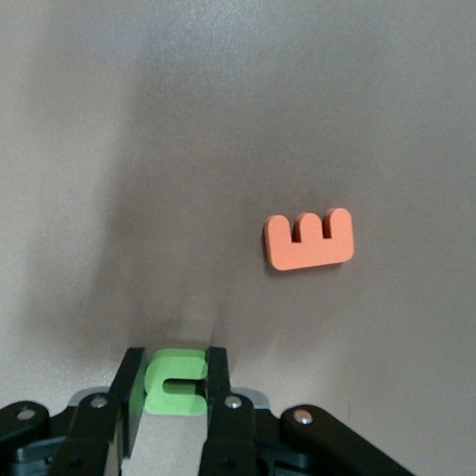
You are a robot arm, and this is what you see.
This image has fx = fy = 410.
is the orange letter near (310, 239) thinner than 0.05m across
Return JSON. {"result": true}
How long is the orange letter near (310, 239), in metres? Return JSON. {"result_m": 0.033}
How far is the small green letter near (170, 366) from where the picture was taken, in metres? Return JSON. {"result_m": 0.153}
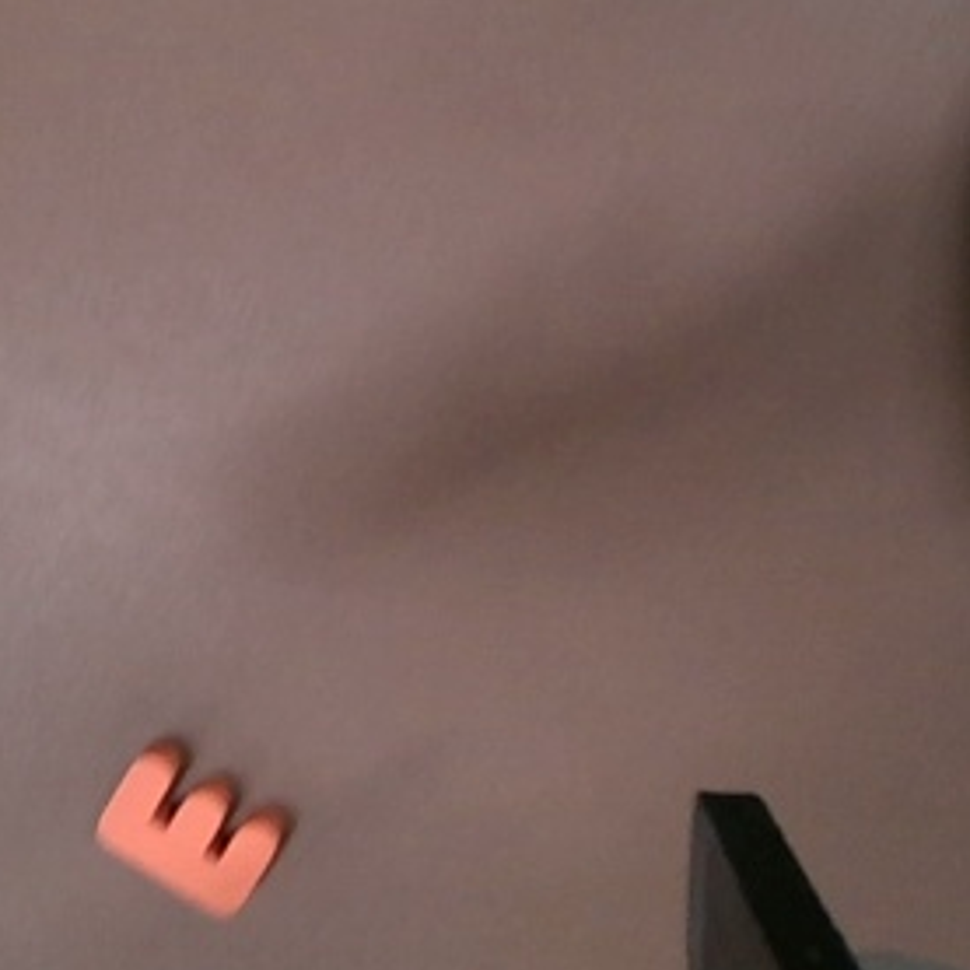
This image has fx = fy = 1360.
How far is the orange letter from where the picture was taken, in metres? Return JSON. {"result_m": 0.254}
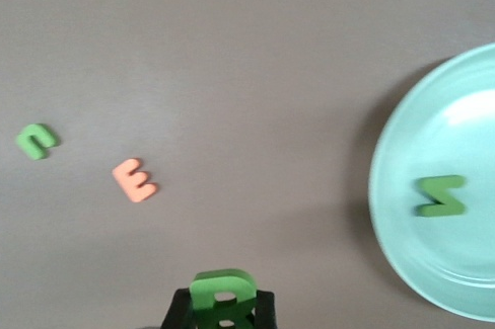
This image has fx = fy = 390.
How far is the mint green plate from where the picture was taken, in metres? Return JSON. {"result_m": 0.291}
